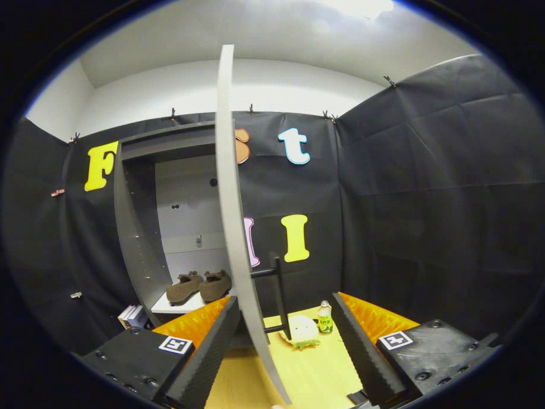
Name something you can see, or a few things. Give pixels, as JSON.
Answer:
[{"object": "cabinet door", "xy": [230, 219]}]

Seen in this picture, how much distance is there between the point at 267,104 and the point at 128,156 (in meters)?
0.920

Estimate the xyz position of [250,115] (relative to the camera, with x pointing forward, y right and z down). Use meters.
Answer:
(1.024, -0.135, -0.599)

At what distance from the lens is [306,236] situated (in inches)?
39.54

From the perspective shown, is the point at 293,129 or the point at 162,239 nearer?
the point at 162,239

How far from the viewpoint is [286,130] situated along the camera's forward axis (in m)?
1.046

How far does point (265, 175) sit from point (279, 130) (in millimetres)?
321

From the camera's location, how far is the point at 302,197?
3.346ft

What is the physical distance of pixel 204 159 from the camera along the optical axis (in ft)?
2.584

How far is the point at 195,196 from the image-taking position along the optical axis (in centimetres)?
76.8

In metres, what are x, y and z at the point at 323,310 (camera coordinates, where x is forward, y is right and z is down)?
(0.680, 0.205, 0.503)

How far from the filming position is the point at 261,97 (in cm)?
107.7

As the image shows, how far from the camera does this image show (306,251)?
1001 millimetres

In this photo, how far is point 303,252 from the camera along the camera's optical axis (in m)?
0.997

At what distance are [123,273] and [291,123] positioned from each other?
1320 millimetres

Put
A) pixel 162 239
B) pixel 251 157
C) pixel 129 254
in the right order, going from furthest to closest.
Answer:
pixel 251 157 → pixel 162 239 → pixel 129 254

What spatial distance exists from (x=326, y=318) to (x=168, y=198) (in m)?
0.883

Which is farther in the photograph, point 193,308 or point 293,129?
point 293,129
